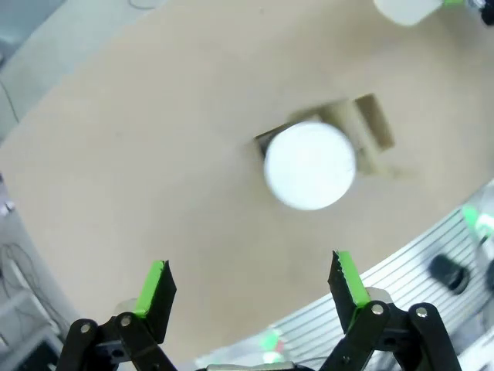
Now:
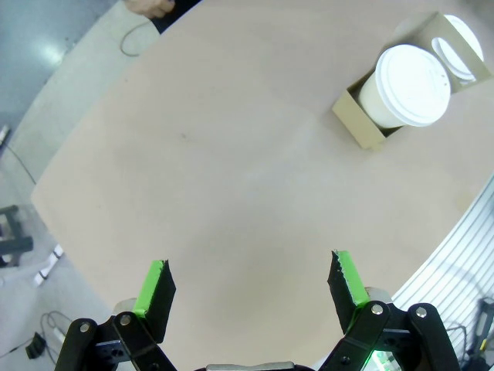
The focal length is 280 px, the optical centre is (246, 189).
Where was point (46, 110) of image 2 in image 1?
[40, 49]
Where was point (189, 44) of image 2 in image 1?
[145, 44]
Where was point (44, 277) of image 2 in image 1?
[9, 209]
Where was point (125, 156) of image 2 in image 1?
[72, 140]
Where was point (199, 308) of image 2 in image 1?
[113, 282]
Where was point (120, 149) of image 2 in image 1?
[69, 133]
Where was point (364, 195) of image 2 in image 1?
[271, 225]
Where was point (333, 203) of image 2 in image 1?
[238, 226]
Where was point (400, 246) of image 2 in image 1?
[297, 279]
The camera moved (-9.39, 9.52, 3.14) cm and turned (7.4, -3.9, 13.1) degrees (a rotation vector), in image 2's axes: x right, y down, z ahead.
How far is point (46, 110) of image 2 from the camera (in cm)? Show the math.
Same point in image 1: (40, 49)
Lens distortion: too large to triangulate
Depth ≈ 144.7 cm
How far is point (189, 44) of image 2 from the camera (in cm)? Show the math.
Same point in image 1: (145, 44)
Lens distortion: too large to triangulate
Depth ≈ 42.8 cm
